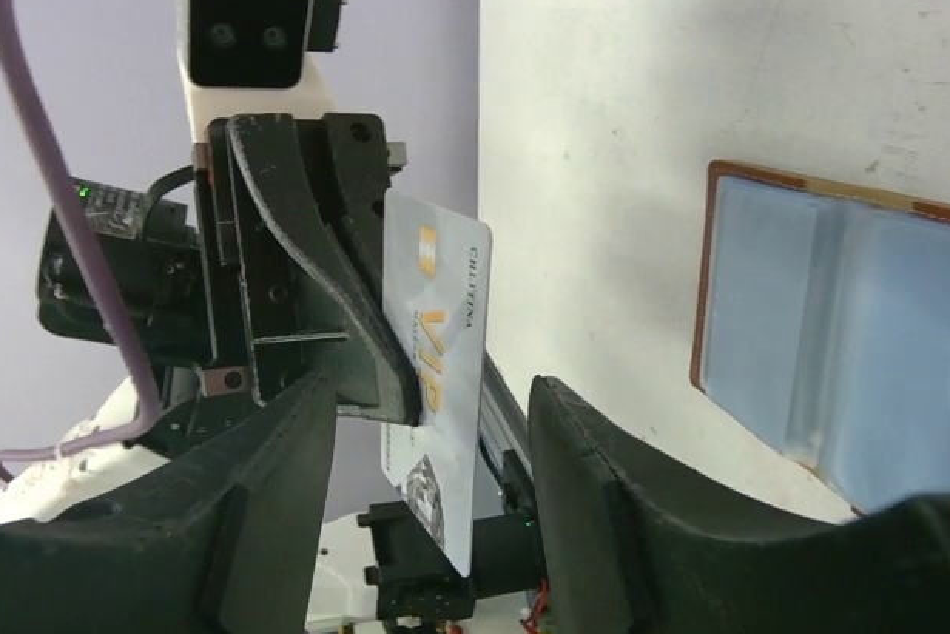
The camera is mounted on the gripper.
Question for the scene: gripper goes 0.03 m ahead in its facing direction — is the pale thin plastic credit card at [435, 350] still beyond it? no
